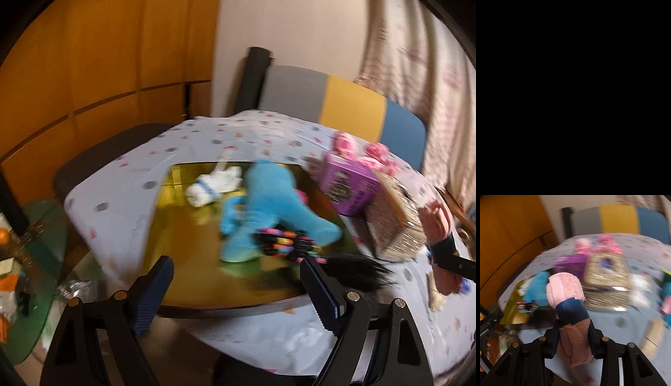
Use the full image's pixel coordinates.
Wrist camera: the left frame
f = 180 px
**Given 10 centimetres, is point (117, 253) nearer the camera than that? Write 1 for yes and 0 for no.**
0

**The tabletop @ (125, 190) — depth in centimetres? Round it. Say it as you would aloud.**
Thirty-five centimetres

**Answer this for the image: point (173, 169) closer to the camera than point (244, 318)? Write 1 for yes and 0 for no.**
0

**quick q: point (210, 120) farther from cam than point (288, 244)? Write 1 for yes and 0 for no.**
1

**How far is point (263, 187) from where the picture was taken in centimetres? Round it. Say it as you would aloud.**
Twenty-eight centimetres

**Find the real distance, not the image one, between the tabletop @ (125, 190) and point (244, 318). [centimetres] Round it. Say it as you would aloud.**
Thirty-five centimetres

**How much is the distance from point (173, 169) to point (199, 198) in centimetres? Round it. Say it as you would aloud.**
Ten centimetres

